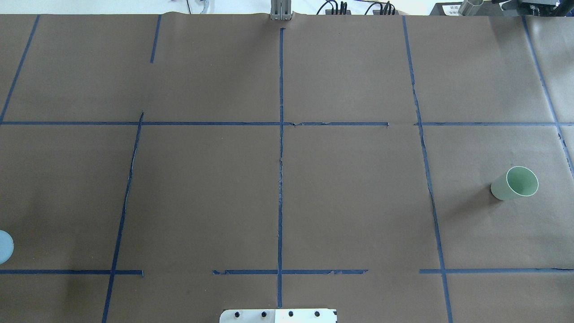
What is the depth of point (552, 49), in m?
0.996
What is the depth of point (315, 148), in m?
0.871
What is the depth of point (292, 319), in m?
0.706
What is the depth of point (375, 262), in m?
0.765
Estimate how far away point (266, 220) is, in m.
0.801
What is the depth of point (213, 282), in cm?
74.4
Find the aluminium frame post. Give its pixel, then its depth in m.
(280, 10), 0.992 m
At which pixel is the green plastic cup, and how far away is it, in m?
(519, 181), 0.802 m
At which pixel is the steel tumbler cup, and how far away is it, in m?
(466, 8), 1.081 m
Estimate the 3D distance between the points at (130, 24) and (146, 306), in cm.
86.4
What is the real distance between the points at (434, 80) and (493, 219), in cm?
43.0
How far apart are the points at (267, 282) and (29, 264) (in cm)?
58.1
